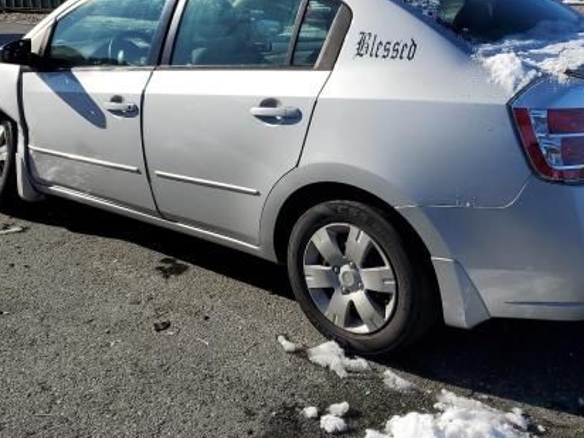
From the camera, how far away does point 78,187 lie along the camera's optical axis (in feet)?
14.2

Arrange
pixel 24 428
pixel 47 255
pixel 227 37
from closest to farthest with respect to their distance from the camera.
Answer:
1. pixel 24 428
2. pixel 227 37
3. pixel 47 255

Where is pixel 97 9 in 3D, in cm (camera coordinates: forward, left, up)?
(417, 109, 117)

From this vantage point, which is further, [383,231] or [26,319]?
[26,319]

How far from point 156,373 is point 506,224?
5.00ft

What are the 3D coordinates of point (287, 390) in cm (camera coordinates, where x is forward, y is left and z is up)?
(298, 2, -67)

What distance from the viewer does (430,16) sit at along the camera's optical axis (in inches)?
117

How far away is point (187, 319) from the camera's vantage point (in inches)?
141

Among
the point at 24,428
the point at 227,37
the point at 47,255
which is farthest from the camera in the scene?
the point at 47,255

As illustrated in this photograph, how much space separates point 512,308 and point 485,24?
1.19m

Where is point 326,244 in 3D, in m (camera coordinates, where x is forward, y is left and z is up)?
(3.16, -0.15, -0.11)

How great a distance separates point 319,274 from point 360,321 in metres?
0.26

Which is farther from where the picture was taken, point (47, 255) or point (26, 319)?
point (47, 255)

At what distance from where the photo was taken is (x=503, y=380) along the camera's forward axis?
302 centimetres

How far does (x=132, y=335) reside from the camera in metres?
3.44

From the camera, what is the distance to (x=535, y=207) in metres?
2.60

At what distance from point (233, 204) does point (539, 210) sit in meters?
1.44

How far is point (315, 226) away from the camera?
3.18 metres

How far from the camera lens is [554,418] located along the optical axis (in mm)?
2762

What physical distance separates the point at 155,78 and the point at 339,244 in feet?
4.28

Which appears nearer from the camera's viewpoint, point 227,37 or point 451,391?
point 451,391

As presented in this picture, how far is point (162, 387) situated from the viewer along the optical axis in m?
3.02

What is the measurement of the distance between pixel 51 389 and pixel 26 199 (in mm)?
2026
